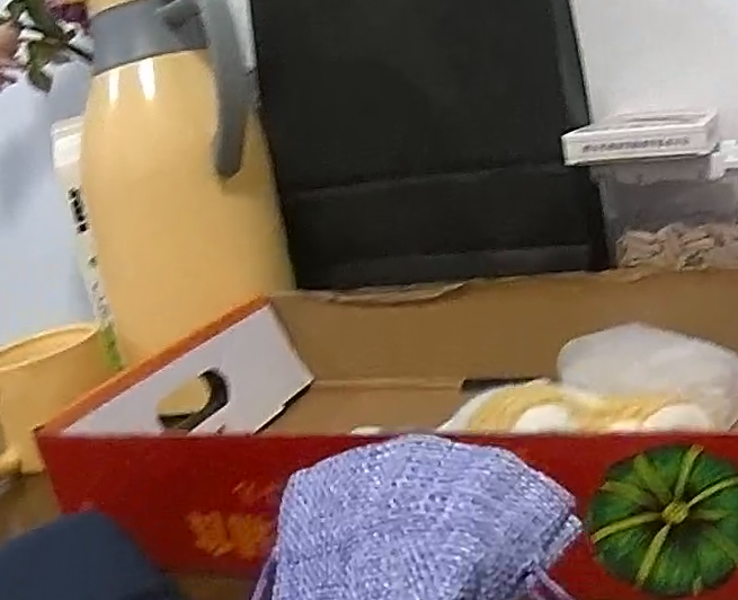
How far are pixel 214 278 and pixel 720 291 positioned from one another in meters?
0.321

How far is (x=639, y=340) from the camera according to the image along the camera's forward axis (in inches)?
16.68

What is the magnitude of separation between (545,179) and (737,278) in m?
0.193

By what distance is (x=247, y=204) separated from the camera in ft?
1.862

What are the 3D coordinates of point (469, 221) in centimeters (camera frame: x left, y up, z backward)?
(-7.5, 6.0, -63.3)

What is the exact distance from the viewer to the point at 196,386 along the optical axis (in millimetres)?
480

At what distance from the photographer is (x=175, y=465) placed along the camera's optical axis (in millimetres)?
337

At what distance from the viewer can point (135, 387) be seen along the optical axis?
0.439 metres

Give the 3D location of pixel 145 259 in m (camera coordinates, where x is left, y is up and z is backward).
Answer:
(0.151, 0.030, -0.555)

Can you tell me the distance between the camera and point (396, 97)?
0.637m

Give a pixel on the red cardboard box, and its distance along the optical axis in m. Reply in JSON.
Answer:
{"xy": [673, 522], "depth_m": 0.255}

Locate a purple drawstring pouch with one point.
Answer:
(414, 534)

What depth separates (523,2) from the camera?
56.8cm

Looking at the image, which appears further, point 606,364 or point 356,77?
point 356,77

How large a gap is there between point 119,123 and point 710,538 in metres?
0.452

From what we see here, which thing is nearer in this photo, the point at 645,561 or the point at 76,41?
the point at 645,561

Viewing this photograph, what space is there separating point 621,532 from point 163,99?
41.4cm

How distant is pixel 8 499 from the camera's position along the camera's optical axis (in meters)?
0.495

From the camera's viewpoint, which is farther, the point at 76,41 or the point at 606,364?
the point at 76,41
